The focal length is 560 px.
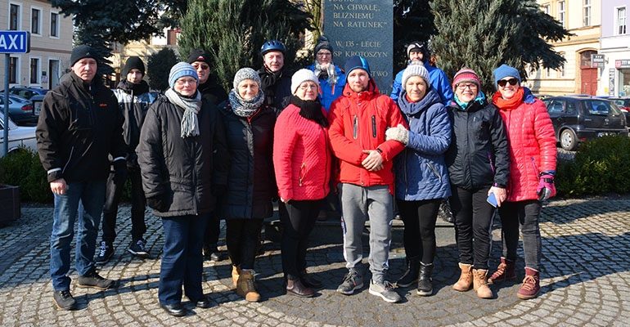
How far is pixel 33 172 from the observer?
855 centimetres

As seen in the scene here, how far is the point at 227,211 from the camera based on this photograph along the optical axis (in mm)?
4434

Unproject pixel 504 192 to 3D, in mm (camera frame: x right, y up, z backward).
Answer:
(1494, -229, -4406)

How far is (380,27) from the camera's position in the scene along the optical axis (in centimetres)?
726

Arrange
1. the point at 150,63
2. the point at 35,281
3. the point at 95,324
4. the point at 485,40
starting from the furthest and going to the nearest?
the point at 150,63
the point at 485,40
the point at 35,281
the point at 95,324

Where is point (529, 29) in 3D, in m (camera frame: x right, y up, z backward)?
(3.81, 2.39, -9.92)

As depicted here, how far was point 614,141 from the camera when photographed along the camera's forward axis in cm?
991

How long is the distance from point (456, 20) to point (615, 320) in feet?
13.4

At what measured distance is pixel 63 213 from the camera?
173 inches

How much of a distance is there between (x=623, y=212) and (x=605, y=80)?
3341cm

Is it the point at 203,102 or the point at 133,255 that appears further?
the point at 133,255

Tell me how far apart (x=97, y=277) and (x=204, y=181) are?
1445mm

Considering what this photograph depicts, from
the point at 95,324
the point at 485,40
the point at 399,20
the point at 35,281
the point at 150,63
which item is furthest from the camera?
the point at 150,63

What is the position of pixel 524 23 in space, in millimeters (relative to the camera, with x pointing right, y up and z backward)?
(2913, 1956, -7785)

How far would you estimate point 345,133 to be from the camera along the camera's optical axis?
448 cm

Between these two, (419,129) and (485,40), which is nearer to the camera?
(419,129)

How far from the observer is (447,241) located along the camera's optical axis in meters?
6.19

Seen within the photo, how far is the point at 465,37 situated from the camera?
22.5ft

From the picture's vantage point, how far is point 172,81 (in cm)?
424

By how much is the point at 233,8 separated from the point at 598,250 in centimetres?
483

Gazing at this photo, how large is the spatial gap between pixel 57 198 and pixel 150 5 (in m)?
6.28

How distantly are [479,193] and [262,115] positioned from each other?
74.1 inches

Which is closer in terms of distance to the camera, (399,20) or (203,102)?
(203,102)
